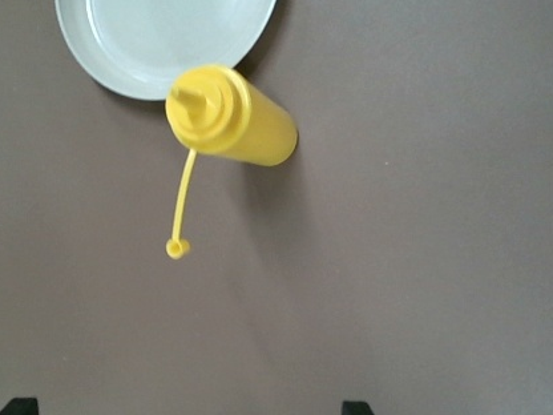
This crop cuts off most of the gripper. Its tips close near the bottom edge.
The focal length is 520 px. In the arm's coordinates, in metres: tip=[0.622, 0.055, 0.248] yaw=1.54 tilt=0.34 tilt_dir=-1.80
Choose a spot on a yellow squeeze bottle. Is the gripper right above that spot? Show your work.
Yellow squeeze bottle: pixel (221, 116)
Where the gripper would land: (317, 286)
Gap right in the image ≈ -0.024 m
Gap up in the image ≈ 0.110 m
Image right, in the arm's axes = (cos(yaw), sin(yaw)) = (cos(1.54), sin(1.54)) = (0.031, 1.000)
Image up, in the arm's axes = (-sin(yaw), cos(yaw)) = (-1.000, 0.031)
Move = gap right × image right + gap up × image up = -0.024 × (0.031, 1.000) + 0.110 × (-1.000, 0.031) = (-0.111, -0.021) m
New position = tip + move = (0.622, 0.055) + (-0.111, -0.021) = (0.511, 0.034) m
Length of the move = √((-0.111)² + (-0.021)²) = 0.113 m
Lined up (within 0.02 m)? 0.113 ≥ 0.02, so no
